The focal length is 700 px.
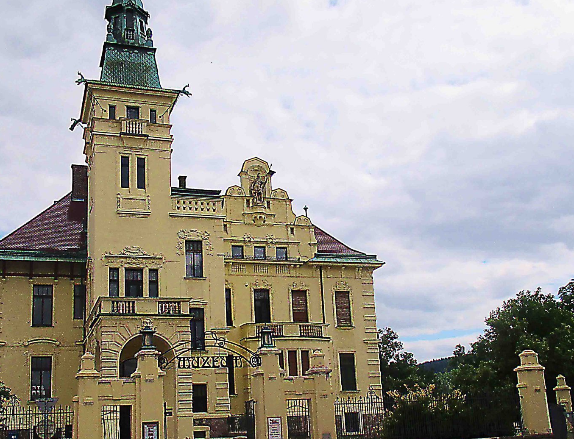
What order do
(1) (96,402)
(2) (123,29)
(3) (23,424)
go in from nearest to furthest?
(1) (96,402) → (3) (23,424) → (2) (123,29)

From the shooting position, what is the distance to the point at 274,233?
43.0 metres

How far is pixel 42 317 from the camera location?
124 feet

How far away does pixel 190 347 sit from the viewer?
118 ft

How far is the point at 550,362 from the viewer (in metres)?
36.2

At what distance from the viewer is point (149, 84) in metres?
39.9

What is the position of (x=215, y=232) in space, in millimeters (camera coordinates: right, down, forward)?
(-4000, 765, 39610)

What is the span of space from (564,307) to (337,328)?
14328 millimetres

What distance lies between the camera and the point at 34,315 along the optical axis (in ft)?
123

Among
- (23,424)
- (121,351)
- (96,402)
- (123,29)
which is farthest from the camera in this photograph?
(123,29)

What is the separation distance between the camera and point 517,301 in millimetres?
41315

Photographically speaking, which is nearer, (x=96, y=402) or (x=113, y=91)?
(x=96, y=402)

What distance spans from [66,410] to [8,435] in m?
1.97

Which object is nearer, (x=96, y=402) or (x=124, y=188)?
(x=96, y=402)

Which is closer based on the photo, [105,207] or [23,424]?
[23,424]

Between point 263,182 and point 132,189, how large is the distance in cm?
881

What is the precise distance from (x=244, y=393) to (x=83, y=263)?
11473 millimetres

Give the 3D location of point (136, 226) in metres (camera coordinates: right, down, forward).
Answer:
(-8.01, 0.41, 37.49)

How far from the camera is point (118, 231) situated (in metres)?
37.0

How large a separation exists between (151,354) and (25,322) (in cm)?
2033

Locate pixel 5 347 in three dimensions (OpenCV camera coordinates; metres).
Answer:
(-14.72, 6.70, 36.37)

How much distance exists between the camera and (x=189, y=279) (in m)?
38.3

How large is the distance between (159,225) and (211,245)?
3105 mm
